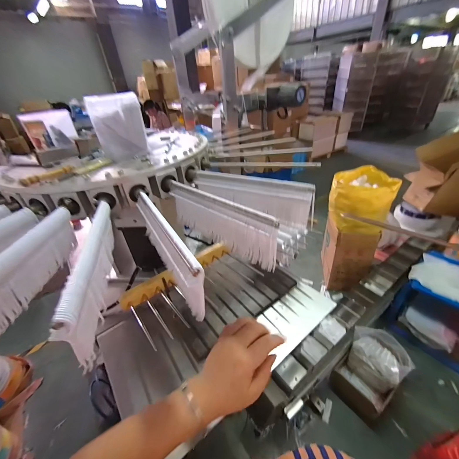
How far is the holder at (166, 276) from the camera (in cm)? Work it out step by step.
Edges: (120, 305), (225, 245)
Actual span ≈ 26.0 cm
Span in pixels = √((225 − 120)² + (305 − 245)²) = 121 px
Focal length ≈ 230 px
Distance = focal length × actual span ÷ span in pixels = 230 × 26.0 ÷ 121 = 49.4 cm
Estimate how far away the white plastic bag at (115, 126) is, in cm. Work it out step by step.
Edges: (108, 94), (124, 160)
Actual span ≈ 12.5 cm
Span in pixels = √((124 − 108)² + (160 − 94)²) = 68 px
Distance = focal length × actual span ÷ span in pixels = 230 × 12.5 ÷ 68 = 42.3 cm
